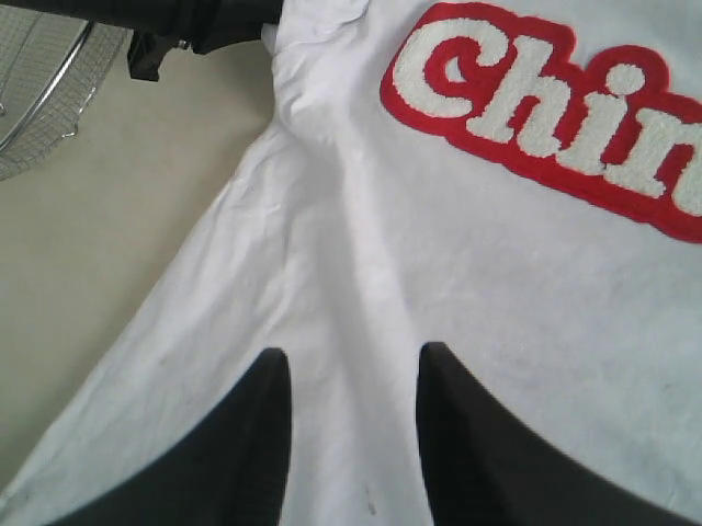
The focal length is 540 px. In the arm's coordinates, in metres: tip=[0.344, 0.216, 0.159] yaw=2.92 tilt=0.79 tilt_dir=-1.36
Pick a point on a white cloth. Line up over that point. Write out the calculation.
White cloth: at (362, 275)
Going straight down, the gripper lands at: (473, 416)
Error right in the picture ~ -0.056 m
Error up in the picture ~ 0.075 m
Picture right, in the arm's axes = (cos(yaw), sin(yaw)) = (cos(2.92), sin(2.92)) = (-0.976, 0.220)
Picture up, in the arm's axes = (-sin(yaw), cos(yaw)) = (-0.220, -0.976)
Move = error right * picture right + error up * picture up = -0.056 * (-0.976, 0.220) + 0.075 * (-0.220, -0.976) = (0.038, -0.086) m
Target = tip + move = (0.344, 0.216) + (0.038, -0.086) = (0.382, 0.130) m
Length of the move = sqrt(0.038**2 + (-0.086)**2) = 0.094 m
Lined up before moving (within 0.02 m)? 0.094 >= 0.02, so no
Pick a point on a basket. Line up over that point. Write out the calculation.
Basket: at (44, 89)
Going straight down, the gripper lands at: (473, 416)
Error right in the picture ~ -0.300 m
Error up in the picture ~ 0.233 m
Picture right, in the arm's axes = (cos(yaw), sin(yaw)) = (cos(2.92), sin(2.92)) = (-0.976, 0.220)
Picture up, in the arm's axes = (-sin(yaw), cos(yaw)) = (-0.220, -0.976)
Move = error right * picture right + error up * picture up = -0.300 * (-0.976, 0.220) + 0.233 * (-0.220, -0.976) = (0.242, -0.293) m
Target = tip + move = (0.344, 0.216) + (0.242, -0.293) = (0.586, -0.077) m
Length of the move = sqrt(0.242**2 + (-0.293)**2) = 0.380 m
Lined up before moving (within 0.02 m)? 0.380 >= 0.02, so no
